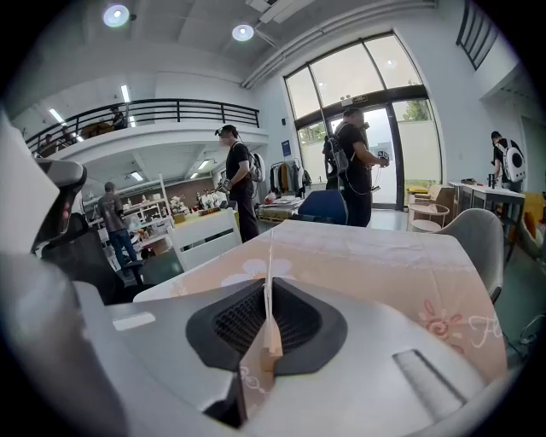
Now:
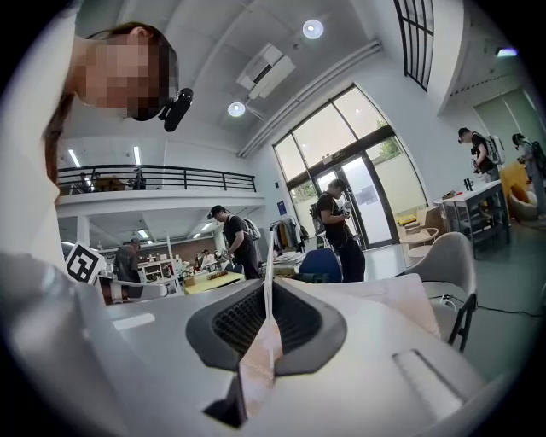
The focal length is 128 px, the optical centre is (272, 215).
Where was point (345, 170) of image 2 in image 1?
[364, 117]
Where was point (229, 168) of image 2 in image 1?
[229, 99]
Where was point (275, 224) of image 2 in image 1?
[277, 166]
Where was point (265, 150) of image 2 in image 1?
[274, 82]
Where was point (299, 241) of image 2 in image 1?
[301, 186]
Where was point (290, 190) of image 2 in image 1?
[298, 130]
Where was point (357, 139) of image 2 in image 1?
[384, 88]
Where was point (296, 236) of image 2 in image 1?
[298, 181]
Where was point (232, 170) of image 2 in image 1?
[233, 101]
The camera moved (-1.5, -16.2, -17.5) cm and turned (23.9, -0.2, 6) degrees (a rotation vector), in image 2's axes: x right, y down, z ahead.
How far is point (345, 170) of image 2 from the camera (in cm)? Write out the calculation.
Match in image 1: (364, 117)
Lens distortion: too large to triangulate
Depth by eye ≈ 316.0 cm
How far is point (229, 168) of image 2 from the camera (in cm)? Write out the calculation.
Match in image 1: (229, 99)
Lens distortion: too large to triangulate
Depth by eye ≈ 450.2 cm
